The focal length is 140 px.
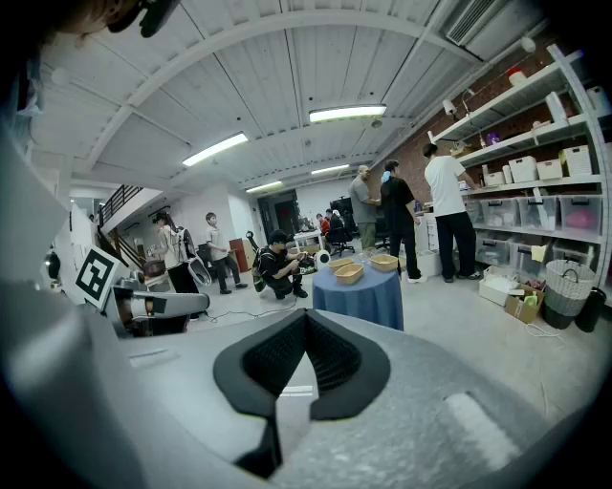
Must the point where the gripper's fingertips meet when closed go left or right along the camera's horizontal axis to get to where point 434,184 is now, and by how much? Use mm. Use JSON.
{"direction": "right", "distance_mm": 1422}

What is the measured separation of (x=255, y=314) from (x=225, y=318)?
0.453m

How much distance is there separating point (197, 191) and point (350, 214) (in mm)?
4712

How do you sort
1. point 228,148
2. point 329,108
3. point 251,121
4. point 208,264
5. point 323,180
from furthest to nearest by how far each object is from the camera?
1. point 323,180
2. point 208,264
3. point 228,148
4. point 251,121
5. point 329,108

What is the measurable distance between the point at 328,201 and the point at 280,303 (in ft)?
13.097

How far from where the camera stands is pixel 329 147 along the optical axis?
3483 millimetres

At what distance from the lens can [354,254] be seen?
3.401 m

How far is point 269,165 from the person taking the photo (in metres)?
3.840

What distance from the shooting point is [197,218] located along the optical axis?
12.830 feet

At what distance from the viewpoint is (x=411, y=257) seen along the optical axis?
4.909 ft

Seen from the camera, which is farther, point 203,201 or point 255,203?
point 255,203

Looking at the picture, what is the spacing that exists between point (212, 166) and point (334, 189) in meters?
3.853

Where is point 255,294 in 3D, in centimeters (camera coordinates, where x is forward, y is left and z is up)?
(232.2, 86.4, -92.9)

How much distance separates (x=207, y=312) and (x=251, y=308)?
744 millimetres

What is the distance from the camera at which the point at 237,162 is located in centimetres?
316.3

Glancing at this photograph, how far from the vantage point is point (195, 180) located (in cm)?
325.3

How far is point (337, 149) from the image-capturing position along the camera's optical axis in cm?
365.0

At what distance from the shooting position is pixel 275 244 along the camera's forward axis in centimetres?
178.1

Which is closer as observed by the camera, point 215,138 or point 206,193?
point 215,138

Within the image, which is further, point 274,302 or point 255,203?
point 255,203

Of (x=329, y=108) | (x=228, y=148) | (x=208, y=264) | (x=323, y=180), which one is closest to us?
(x=329, y=108)

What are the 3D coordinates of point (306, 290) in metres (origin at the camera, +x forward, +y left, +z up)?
(2.119, -0.002, -0.762)

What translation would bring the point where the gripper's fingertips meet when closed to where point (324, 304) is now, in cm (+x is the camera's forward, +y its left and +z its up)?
(61.3, -10.3, -28.1)

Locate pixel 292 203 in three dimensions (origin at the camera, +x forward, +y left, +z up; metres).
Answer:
(5.161, 0.516, 1.330)

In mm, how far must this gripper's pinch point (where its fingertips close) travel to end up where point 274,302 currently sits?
2077

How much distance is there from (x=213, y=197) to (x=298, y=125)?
321.4 centimetres

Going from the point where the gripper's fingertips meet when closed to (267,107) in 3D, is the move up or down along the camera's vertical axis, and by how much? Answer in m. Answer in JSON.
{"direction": "up", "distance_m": 2.071}
